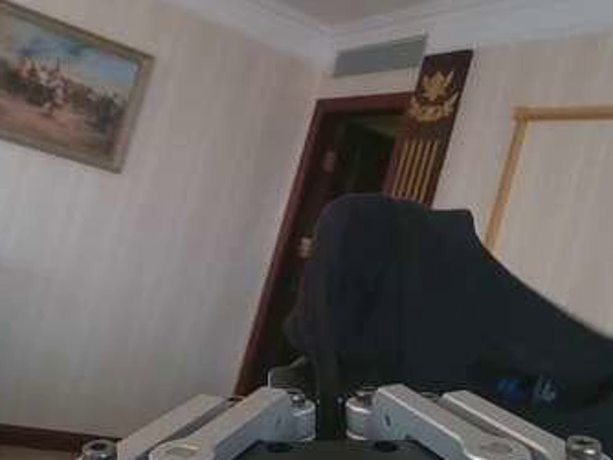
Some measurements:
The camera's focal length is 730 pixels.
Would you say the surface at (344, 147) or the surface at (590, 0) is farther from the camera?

surface at (344, 147)

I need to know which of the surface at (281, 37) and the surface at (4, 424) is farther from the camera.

surface at (281, 37)

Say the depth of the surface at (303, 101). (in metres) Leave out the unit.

3.94

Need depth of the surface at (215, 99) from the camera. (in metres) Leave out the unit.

3.68

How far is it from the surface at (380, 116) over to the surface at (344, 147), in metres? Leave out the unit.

0.36

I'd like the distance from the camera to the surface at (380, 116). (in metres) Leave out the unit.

3.40

